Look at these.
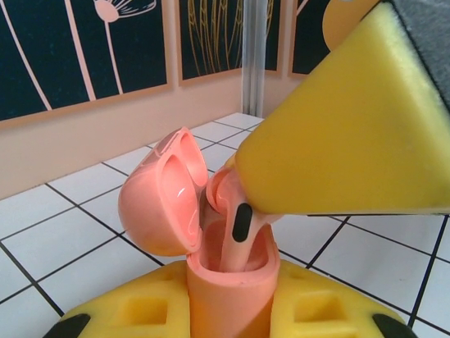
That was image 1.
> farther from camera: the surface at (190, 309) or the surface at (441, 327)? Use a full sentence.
Between the surface at (190, 309) and the surface at (441, 327), the one lying at greater depth is the surface at (441, 327).
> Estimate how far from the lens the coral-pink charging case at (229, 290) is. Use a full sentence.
The range from the camera to the coral-pink charging case at (229, 290) is 6.5cm.
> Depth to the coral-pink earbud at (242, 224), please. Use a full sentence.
The camera sees the coral-pink earbud at (242, 224) at a depth of 7.2cm.
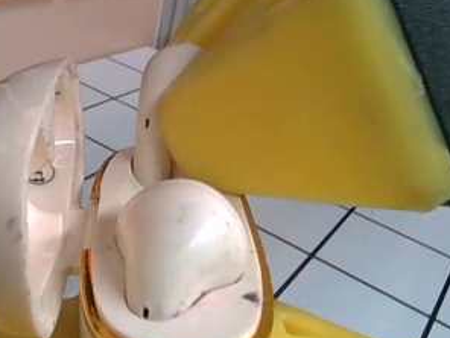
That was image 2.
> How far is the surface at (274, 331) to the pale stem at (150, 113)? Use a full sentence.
A string stretched from the surface at (274, 331) to the pale stem at (150, 113) would measure 3.7cm.
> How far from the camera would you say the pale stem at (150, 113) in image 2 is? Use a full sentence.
The z-distance from the camera to the pale stem at (150, 113) in image 2 is 9.4cm.
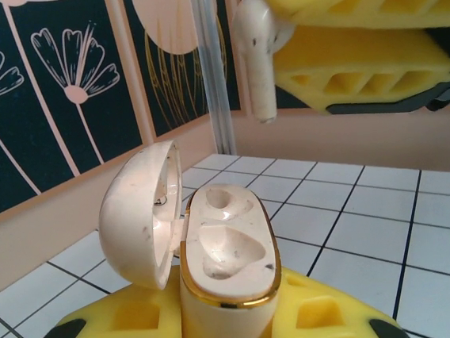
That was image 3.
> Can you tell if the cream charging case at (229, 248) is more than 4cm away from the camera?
yep
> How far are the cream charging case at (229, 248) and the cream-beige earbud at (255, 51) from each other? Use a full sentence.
From the cream charging case at (229, 248) to the cream-beige earbud at (255, 51) it is 4.7cm.
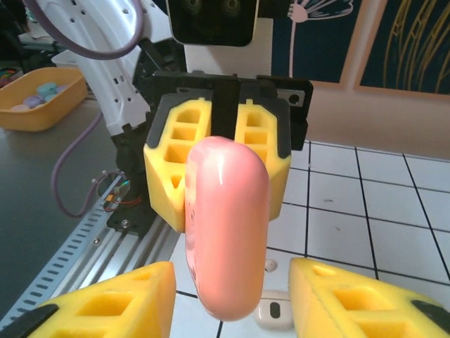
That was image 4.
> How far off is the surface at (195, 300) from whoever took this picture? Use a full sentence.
In this image, the depth of the surface at (195, 300) is roughly 37.0cm.
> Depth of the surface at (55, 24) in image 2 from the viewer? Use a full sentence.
Looking through the camera, the surface at (55, 24) in image 2 is about 70.9cm away.
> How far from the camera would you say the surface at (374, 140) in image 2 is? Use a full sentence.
The camera's distance to the surface at (374, 140) in image 2 comes out to 7.8cm.
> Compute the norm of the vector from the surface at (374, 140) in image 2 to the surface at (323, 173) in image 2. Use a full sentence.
In the real scene, the surface at (374, 140) in image 2 and the surface at (323, 173) in image 2 are separated by 0.9cm, point to point.
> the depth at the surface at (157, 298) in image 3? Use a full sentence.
The surface at (157, 298) in image 3 has a depth from the camera of 7.0cm.
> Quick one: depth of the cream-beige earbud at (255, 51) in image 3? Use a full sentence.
The distance from the camera to the cream-beige earbud at (255, 51) in image 3 is 7.3cm.
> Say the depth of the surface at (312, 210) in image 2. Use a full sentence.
From where the picture was taken, the surface at (312, 210) in image 2 is about 58.9cm away.
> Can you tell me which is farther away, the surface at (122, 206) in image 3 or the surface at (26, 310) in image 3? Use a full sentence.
In terms of distance to the camera, between the surface at (122, 206) in image 3 and the surface at (26, 310) in image 3 the larger belongs to the surface at (26, 310) in image 3.
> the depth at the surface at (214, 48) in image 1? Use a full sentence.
The surface at (214, 48) in image 1 appears at a camera distance of 71.9cm.
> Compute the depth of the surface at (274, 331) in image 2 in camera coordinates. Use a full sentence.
From the lens, the surface at (274, 331) in image 2 is about 7.8cm away.
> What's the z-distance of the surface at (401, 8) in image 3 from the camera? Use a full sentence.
The estimated depth of the surface at (401, 8) in image 3 from the camera is 7.1cm.
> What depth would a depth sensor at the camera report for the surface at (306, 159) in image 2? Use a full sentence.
Looking through the camera, the surface at (306, 159) in image 2 is about 8.3cm away.
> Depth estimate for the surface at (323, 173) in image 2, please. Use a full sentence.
Judging by eye, the surface at (323, 173) in image 2 is 8.3cm from the camera.
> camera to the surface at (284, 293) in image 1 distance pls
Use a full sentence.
From the lens, the surface at (284, 293) in image 1 is about 7.1cm away.
